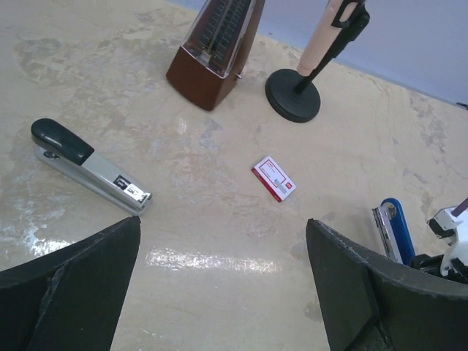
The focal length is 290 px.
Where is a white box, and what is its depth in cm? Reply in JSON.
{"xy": [267, 170], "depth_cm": 44.9}
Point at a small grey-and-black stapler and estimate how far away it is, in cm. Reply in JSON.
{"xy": [61, 149], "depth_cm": 30.0}
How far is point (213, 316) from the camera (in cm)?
34.9
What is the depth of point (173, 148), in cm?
41.4
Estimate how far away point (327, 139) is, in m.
0.540
